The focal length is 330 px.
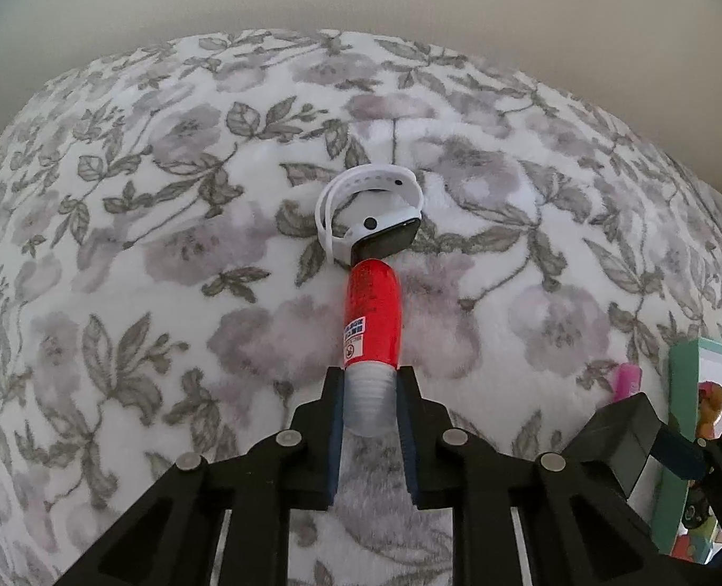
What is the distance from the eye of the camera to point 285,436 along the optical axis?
0.08m

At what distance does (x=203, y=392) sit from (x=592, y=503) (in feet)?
0.52

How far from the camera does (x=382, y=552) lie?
118mm

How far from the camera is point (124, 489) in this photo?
115 mm

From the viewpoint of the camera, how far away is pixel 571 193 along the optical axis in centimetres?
18.7

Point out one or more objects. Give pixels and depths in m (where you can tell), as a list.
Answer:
- white-strapped smartwatch (373, 216)
- red tube (372, 312): 0.130 m
- floral blanket (156, 248): 0.155 m

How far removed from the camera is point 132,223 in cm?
17.3

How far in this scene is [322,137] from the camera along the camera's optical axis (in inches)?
7.83

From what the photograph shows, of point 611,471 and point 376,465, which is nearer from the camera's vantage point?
point 611,471

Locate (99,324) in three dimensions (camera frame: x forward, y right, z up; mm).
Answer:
(145, -154, -18)

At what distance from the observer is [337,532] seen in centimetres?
12.1

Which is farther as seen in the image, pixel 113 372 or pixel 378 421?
pixel 113 372

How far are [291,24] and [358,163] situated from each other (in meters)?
0.26

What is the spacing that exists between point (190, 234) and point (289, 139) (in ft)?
0.31

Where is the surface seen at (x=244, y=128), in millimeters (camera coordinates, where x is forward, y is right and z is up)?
(205, -86, 120)

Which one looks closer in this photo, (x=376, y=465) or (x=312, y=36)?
(x=376, y=465)

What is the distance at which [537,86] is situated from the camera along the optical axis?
258mm

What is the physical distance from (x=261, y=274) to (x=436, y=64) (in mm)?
260
